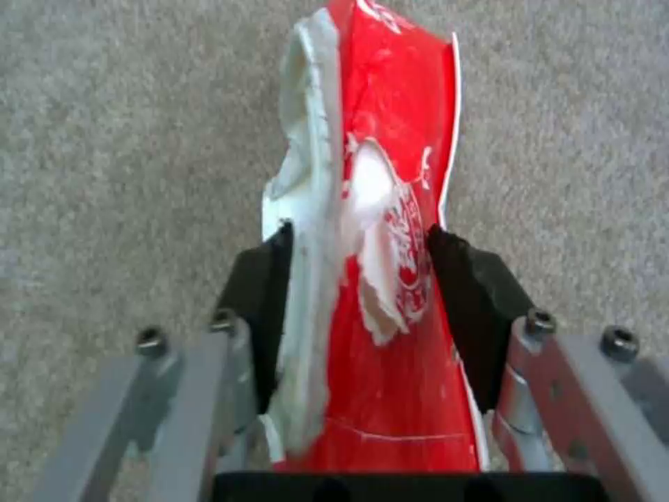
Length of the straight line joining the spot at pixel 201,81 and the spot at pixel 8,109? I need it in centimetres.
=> 7.4
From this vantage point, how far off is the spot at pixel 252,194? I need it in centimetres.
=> 14.7
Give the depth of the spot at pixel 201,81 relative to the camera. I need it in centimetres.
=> 15.0
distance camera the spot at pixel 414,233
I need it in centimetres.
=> 12.7
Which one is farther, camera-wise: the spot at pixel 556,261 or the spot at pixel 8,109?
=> spot at pixel 556,261
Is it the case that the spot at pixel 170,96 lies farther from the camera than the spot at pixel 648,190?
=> No
